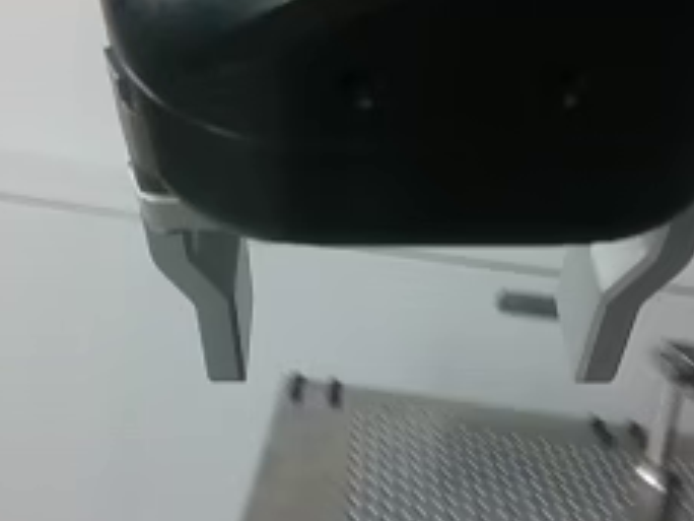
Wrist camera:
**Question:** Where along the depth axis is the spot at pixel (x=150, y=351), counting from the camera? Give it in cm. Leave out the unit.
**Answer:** 122.8

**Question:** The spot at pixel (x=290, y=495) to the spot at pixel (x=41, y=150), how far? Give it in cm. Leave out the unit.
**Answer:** 103.4

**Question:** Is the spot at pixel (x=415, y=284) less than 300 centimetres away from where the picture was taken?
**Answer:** Yes

